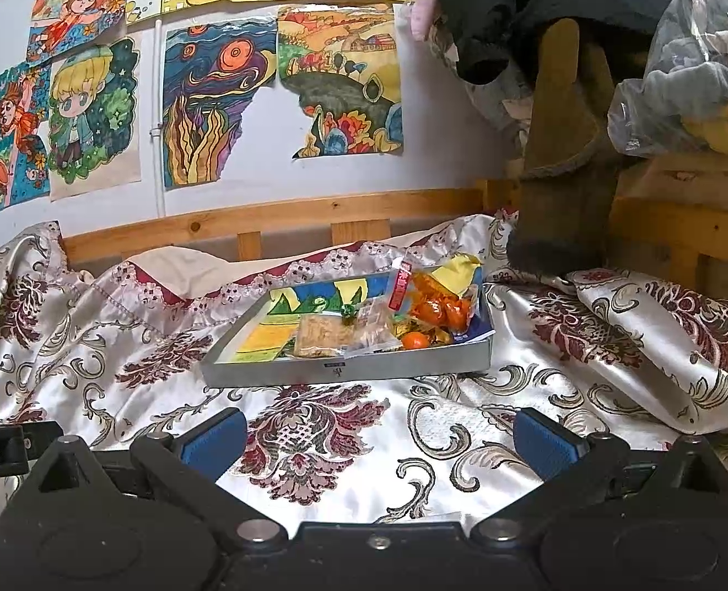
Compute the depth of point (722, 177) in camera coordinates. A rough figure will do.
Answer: 13 in
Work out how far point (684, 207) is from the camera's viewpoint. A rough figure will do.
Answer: 15 in
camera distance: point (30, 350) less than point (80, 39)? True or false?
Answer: true
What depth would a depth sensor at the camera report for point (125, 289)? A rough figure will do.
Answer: 25 in
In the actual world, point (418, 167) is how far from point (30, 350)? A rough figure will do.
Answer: 33 in
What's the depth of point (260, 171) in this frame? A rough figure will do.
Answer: 33 in
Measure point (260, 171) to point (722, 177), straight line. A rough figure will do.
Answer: 32 in
